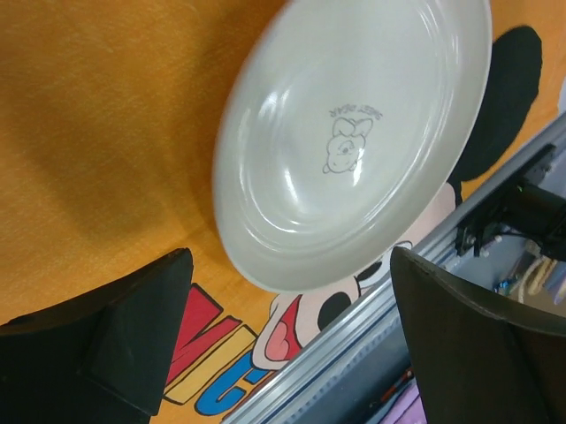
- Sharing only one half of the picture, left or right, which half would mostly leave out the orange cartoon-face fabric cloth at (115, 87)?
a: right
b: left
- a
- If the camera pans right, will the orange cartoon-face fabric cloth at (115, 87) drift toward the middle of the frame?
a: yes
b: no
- b
